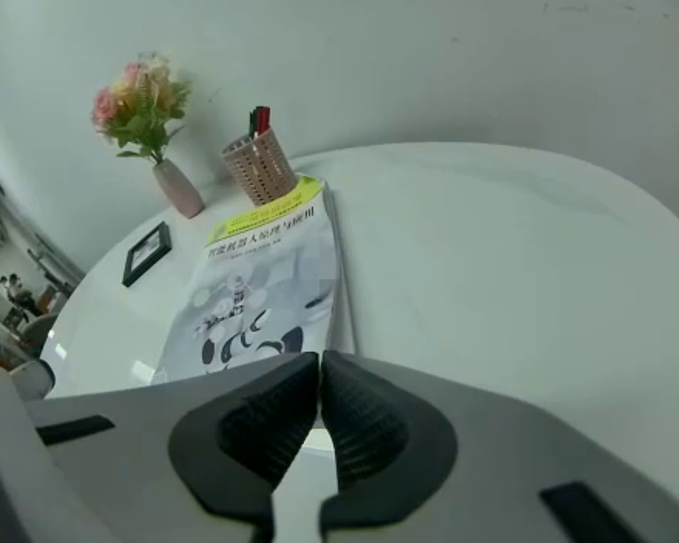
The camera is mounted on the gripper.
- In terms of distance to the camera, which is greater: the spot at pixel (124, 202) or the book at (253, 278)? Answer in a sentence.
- Of the spot at pixel (124, 202) and the book at (253, 278), the more remote from the camera is the spot at pixel (124, 202).
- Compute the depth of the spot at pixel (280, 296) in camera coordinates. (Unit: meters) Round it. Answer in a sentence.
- Looking through the camera, the spot at pixel (280, 296) is about 0.19 meters away.
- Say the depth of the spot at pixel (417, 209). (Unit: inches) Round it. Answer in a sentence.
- From the viewpoint of this photo, the spot at pixel (417, 209) is 9 inches away.
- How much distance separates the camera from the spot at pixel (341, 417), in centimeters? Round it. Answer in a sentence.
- The distance from the camera to the spot at pixel (341, 417) is 9 centimeters.
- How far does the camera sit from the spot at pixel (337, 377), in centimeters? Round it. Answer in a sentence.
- The spot at pixel (337, 377) has a depth from the camera of 9 centimeters.
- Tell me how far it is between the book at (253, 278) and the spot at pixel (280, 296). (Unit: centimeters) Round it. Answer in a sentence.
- The segment joining the book at (253, 278) and the spot at pixel (280, 296) has a length of 4 centimeters.
